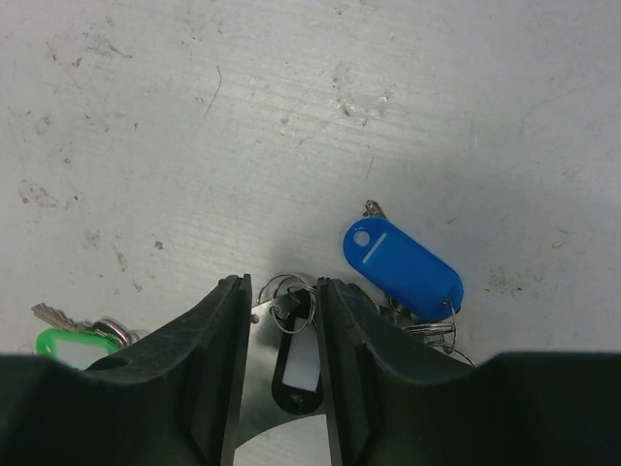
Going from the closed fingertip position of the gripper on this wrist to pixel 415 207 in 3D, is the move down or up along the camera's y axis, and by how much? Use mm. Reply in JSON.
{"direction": "up", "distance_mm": 28}

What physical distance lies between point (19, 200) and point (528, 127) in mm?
217

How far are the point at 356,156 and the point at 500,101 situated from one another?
5.3cm

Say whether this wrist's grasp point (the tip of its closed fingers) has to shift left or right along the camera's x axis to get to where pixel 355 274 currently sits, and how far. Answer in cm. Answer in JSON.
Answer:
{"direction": "right", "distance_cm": 2.8}

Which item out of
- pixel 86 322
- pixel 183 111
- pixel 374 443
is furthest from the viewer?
pixel 86 322

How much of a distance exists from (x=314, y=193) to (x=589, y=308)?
0.11 metres

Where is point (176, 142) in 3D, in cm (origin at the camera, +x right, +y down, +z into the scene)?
(-5.6, -3.8, 17.3)

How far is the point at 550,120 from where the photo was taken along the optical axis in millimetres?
148

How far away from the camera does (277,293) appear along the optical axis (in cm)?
17.4

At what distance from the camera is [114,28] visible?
0.559 ft

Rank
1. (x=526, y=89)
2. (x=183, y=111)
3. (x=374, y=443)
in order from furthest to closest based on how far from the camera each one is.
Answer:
(x=183, y=111) > (x=526, y=89) > (x=374, y=443)

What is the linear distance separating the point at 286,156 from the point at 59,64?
0.360 ft

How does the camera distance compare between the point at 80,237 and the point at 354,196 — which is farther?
the point at 80,237

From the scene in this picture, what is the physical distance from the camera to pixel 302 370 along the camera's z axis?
0.18 m

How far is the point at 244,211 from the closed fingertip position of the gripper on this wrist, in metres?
0.04

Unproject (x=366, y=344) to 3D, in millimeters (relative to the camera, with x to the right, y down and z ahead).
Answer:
(11, 22, 85)

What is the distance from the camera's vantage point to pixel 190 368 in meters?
0.07

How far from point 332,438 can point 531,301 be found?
9.2cm

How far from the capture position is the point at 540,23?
0.14 meters

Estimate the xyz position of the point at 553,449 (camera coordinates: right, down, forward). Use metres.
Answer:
(0.017, 0.015, 0.031)

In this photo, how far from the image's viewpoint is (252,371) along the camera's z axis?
7.13 inches

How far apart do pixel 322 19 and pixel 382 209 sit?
2.91 inches

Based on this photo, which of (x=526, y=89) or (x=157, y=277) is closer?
(x=526, y=89)

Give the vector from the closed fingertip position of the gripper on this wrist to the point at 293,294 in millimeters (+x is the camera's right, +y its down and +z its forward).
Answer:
(3, 7, 22)

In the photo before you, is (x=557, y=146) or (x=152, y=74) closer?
(x=557, y=146)

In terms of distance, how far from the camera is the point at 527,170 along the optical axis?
0.15 metres

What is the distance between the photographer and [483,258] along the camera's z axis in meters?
0.16
